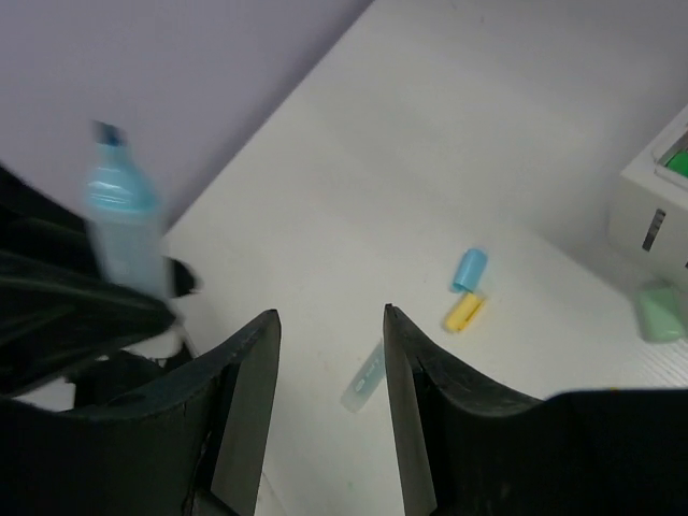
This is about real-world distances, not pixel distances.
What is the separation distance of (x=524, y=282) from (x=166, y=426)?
0.392 metres

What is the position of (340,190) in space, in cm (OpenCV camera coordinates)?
(-0.7, -8.7, 52.9)

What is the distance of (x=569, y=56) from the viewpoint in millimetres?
450

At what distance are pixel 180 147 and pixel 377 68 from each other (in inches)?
11.89

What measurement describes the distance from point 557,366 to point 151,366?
387 millimetres

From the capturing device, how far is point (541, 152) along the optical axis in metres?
0.429

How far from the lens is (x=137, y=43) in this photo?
0.498 m

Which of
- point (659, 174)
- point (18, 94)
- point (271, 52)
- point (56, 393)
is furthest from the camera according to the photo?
point (271, 52)

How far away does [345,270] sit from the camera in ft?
1.603

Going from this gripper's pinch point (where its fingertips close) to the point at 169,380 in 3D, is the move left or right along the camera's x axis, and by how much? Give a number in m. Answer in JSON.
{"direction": "left", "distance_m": 0.031}

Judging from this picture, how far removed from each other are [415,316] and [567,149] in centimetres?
22.4

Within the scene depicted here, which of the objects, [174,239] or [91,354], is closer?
[91,354]

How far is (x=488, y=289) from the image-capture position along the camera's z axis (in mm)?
409

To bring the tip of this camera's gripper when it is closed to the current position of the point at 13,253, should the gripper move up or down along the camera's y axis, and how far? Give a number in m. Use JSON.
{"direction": "up", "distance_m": 0.022}

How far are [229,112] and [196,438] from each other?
2.057 ft

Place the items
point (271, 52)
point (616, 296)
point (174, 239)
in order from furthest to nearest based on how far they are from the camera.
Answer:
point (174, 239), point (271, 52), point (616, 296)

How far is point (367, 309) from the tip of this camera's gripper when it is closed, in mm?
315

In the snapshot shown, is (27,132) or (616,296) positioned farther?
(27,132)

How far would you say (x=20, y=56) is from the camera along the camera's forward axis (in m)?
0.447

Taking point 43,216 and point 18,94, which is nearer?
point 43,216

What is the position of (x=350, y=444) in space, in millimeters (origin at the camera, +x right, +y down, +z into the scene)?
(5, 182, 421)

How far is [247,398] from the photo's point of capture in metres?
0.095

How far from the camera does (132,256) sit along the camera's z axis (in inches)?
5.73

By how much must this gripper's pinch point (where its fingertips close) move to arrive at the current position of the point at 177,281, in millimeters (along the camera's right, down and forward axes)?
(-61, -11, 17)

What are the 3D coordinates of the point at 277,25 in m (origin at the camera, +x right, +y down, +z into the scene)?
(-0.093, -0.323, 0.577)

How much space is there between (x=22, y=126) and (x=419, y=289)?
19.30 inches

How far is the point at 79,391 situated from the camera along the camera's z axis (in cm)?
40.2
